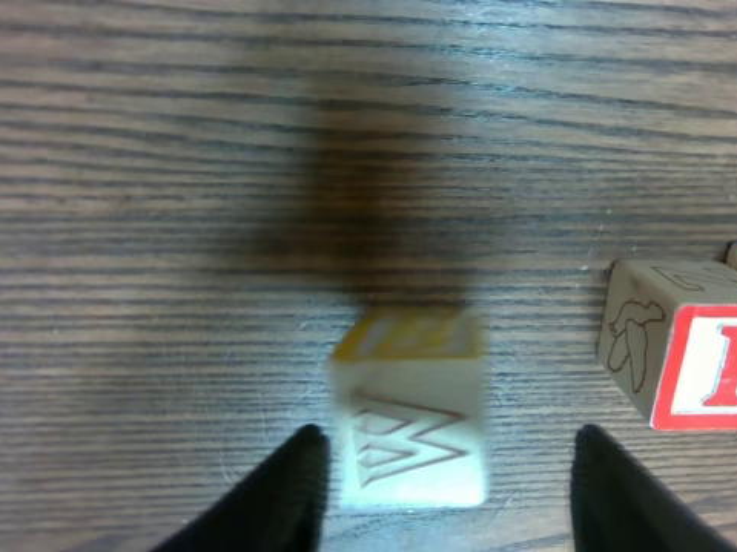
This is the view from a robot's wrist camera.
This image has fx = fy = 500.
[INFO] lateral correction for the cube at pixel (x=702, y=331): Right.
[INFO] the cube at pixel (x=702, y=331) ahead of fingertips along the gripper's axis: 14 mm.
